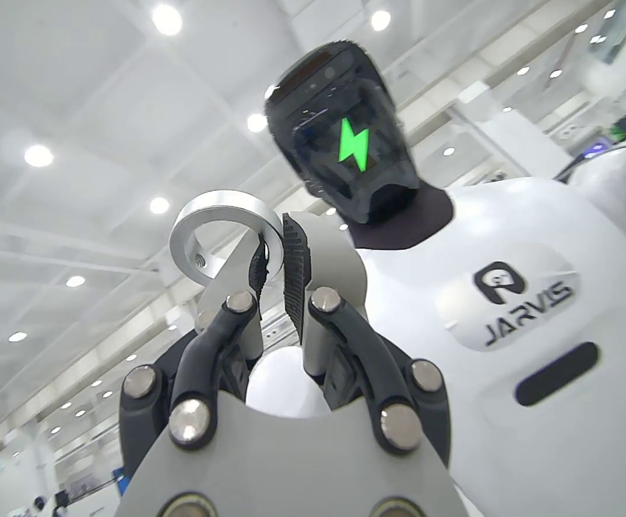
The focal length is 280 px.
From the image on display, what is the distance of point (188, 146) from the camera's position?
390.8cm

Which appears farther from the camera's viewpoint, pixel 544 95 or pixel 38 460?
pixel 38 460

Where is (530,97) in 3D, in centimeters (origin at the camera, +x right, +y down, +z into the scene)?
(419.9, -307.7, 500.4)

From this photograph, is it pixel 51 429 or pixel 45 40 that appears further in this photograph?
pixel 51 429

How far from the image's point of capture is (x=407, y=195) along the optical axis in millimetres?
357

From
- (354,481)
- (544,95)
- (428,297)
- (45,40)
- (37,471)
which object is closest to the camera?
(354,481)

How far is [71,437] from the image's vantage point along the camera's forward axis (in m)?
5.803

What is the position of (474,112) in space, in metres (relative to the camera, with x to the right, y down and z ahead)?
(2.550, -2.296, 4.215)

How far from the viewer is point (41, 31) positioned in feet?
7.387

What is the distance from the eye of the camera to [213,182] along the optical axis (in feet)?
15.078

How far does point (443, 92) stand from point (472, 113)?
0.671 m

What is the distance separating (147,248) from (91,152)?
2090mm

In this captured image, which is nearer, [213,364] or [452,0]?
[213,364]

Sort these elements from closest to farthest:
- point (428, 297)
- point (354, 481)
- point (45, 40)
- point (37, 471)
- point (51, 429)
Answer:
1. point (354, 481)
2. point (428, 297)
3. point (45, 40)
4. point (37, 471)
5. point (51, 429)

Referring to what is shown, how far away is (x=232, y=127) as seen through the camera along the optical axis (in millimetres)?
3977

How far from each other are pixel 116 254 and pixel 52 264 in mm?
907

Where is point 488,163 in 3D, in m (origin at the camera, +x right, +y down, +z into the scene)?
(3.206, -1.744, 5.005)

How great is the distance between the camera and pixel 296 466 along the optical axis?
56 mm

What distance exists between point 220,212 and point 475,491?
274 millimetres

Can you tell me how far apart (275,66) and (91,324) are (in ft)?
20.145

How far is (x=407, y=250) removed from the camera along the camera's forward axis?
29.3cm

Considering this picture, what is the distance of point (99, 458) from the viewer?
17.431 feet

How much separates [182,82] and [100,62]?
2.880 ft
